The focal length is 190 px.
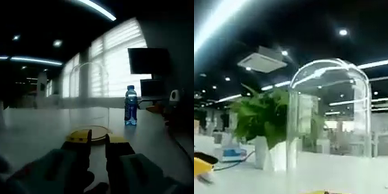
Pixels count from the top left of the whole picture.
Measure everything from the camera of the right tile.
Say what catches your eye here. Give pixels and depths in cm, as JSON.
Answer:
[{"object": "leafy plant", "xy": [260, 117], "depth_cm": 63.0}]

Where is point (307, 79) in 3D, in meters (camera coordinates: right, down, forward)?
(0.027, -0.030, 0.314)

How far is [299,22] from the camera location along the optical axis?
10.223 feet

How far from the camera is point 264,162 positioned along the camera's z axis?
69.4cm

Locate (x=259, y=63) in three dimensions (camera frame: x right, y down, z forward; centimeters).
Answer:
(-74.8, -76.2, 435.2)

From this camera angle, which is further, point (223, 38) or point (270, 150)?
point (223, 38)

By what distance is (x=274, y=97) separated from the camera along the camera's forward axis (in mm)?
676

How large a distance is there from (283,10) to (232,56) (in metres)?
1.97

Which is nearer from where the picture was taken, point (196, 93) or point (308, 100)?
point (308, 100)

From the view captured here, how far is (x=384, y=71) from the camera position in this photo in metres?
4.36

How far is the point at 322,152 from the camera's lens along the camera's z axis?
29.4 centimetres

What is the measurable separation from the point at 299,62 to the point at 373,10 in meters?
2.20

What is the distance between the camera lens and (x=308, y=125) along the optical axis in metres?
0.30

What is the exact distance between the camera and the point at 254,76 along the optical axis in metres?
5.22

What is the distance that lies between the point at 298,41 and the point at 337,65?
3537 mm

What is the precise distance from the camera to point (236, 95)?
18.182 ft

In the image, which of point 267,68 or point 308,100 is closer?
point 308,100

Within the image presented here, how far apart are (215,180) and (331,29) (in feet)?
10.53
